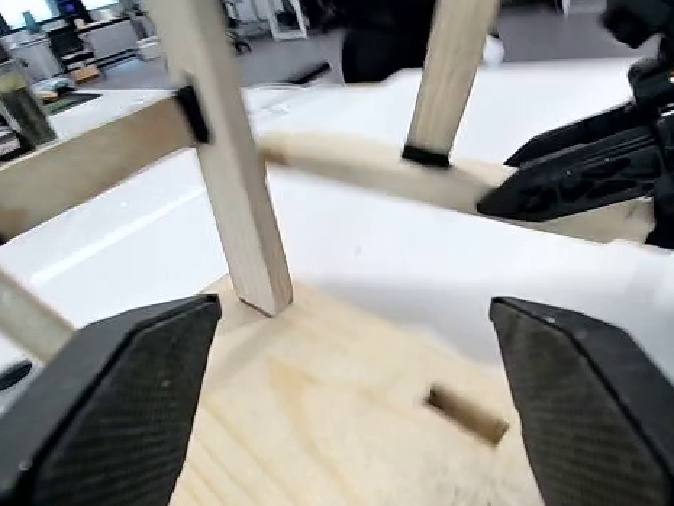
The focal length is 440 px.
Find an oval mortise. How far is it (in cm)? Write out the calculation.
Pixel: (474, 419)
Edge pixels: (430, 394), (503, 435)
Apparent span = √((503 - 430)² + (435 - 394)²) = 84 px
Physical span ≈ 3.4 cm
Distance from the camera = focal length · physical span / apparent span = 440 · 3.4 / 84 = 17.8 cm
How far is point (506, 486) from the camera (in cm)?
15.8
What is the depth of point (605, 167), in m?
0.19
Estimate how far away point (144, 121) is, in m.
0.18
